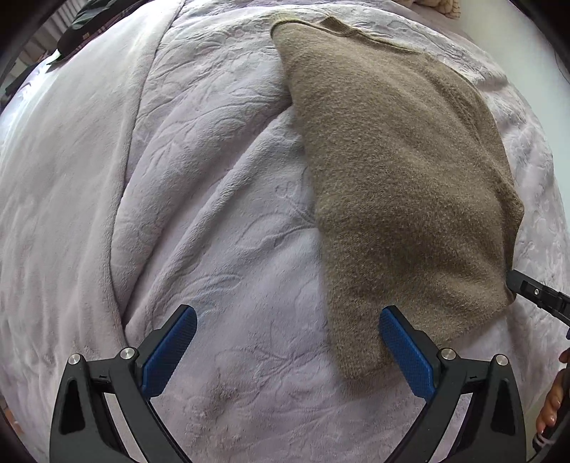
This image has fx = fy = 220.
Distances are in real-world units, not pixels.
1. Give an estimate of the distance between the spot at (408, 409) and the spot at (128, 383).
198 mm
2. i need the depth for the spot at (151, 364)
58 mm
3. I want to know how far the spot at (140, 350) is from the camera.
61 mm
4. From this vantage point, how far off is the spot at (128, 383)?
43 mm
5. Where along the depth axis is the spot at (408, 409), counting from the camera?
125 mm
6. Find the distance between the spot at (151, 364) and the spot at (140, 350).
7 mm
